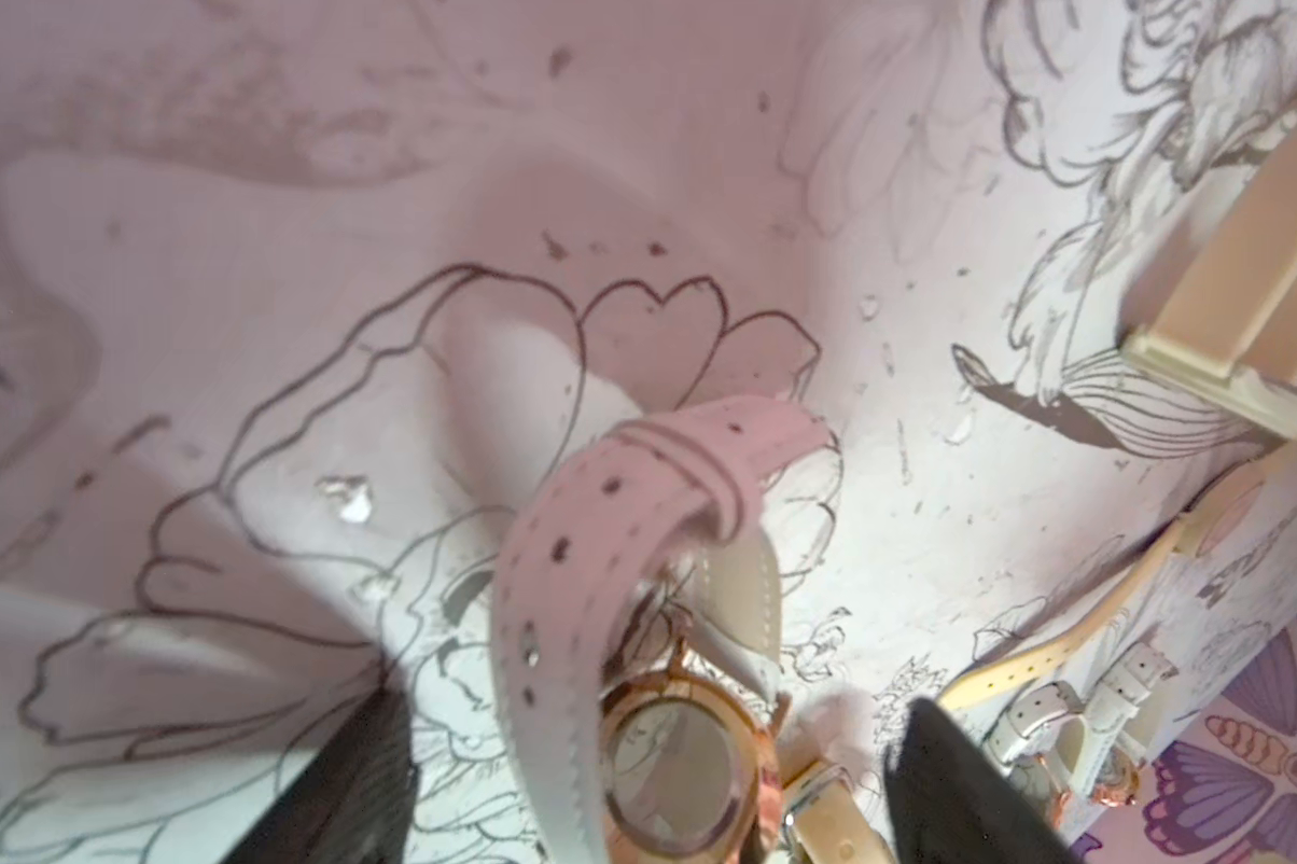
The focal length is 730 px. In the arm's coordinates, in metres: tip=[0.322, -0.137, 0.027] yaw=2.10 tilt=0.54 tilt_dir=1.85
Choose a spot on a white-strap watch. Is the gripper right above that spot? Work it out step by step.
White-strap watch: at (686, 770)
Going straight down, the gripper lands at: (594, 625)
Offset right in the image ~ 0.005 m
Offset up in the image ~ -0.015 m
Image right, in the arm's axes = (cos(yaw), sin(yaw)) = (cos(2.10), sin(2.10)) = (-0.505, 0.863)
Image up, in the arm's axes = (-sin(yaw), cos(yaw)) = (-0.863, -0.505)
Move = offset right * image right + offset up * image up = 0.005 * (-0.505, 0.863) + (-0.015) * (-0.863, -0.505) = (0.010, 0.012) m
New position = tip + move = (0.322, -0.137) + (0.010, 0.012) = (0.332, -0.125) m
Length of the move = sqrt(0.010**2 + 0.012**2) = 0.016 m
Lined up (within 0.02 m)? 0.016 < 0.02, so yes
